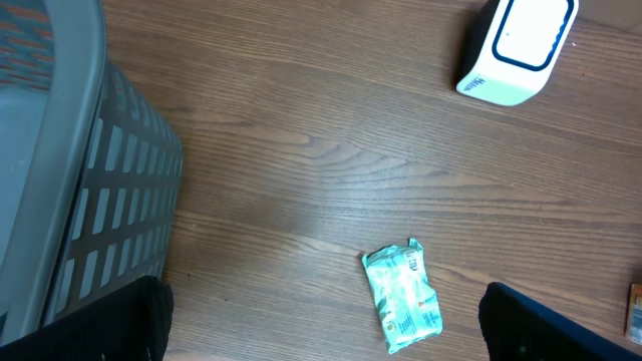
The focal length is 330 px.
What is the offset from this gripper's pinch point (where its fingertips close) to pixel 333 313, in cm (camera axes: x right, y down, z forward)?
(1.4, 13.0, 30.9)

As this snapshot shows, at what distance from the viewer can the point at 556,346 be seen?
0.066 m

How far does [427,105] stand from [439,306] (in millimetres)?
261

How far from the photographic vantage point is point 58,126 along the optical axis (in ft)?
0.437

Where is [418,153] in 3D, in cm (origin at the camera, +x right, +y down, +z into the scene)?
(12.4, -3.6, 42.3)

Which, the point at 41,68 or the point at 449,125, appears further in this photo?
the point at 449,125

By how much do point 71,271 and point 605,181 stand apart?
0.596 metres

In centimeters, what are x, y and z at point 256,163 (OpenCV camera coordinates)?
(-8.2, -2.2, 40.1)

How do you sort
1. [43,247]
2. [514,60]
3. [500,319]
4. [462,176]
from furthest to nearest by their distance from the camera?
[462,176] → [514,60] → [43,247] → [500,319]

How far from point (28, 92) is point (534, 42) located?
0.573 metres

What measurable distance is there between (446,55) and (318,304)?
36.4cm

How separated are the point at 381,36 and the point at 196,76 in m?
0.241

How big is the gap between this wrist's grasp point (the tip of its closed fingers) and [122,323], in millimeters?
50

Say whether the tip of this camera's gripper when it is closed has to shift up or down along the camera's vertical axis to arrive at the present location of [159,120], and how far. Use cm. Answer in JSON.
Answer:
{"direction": "up", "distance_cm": 8.7}

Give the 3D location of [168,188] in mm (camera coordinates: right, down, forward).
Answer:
(-155, 6, 324)

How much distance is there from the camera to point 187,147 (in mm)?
394

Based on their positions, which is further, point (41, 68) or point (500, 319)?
point (41, 68)

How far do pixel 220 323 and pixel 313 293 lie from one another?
4.62 inches

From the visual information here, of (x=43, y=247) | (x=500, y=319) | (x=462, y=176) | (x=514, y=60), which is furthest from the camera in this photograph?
(x=462, y=176)

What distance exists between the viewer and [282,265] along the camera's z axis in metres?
0.400

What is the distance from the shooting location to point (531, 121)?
44.1 centimetres

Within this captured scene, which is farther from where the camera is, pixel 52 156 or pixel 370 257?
pixel 370 257

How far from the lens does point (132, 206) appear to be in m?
0.232

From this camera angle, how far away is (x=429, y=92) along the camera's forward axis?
428mm

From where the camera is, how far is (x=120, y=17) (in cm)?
39.2

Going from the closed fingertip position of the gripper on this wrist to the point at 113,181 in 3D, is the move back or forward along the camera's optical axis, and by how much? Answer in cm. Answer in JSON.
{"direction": "forward", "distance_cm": 9.9}

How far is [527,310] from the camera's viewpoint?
0.247 ft
